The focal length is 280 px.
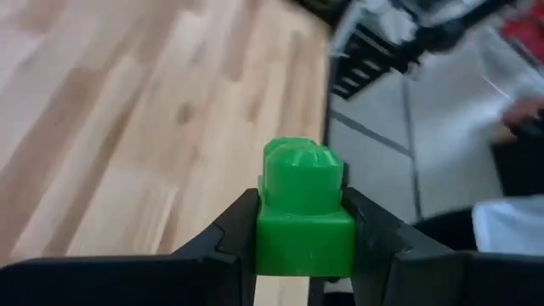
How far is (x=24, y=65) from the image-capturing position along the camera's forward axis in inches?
12.82

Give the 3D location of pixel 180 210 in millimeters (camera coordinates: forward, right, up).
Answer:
(360, -122, -72)

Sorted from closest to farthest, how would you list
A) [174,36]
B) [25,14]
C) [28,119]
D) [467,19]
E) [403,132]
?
[28,119] → [25,14] → [174,36] → [467,19] → [403,132]

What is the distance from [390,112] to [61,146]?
2285 mm

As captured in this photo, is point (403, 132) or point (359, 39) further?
point (403, 132)

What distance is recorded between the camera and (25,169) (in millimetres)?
293

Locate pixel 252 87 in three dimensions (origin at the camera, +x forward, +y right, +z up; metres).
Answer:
(0.492, -0.037, 0.121)

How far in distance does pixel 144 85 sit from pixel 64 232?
8.36 inches

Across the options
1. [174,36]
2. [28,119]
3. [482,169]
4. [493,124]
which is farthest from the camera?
[493,124]

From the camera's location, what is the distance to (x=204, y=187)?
386mm

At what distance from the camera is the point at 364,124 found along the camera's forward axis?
2.00 m

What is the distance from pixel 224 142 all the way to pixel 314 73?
281mm

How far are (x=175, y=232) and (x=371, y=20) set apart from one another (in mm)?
697

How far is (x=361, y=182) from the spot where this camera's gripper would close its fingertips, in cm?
176.8

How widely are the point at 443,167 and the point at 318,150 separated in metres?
2.69

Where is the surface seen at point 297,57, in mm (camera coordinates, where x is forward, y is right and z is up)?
(584, 51, 208)

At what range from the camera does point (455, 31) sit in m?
0.64

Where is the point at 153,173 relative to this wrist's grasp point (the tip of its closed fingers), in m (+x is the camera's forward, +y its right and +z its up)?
(0.248, -0.167, -0.005)

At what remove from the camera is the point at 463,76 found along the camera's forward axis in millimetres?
3298

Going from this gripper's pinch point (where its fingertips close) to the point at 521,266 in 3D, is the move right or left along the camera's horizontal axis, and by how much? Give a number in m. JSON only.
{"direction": "right", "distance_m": 0.022}

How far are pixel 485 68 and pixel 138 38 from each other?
454.8cm

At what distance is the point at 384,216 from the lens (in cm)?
8.0

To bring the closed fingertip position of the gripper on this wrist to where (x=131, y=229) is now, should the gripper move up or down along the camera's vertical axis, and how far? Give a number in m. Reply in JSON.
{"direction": "down", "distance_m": 0.068}

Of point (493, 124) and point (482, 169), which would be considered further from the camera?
point (493, 124)

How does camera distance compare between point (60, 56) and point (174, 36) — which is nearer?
point (60, 56)

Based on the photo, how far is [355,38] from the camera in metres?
0.71

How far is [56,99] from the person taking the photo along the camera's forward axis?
330 millimetres
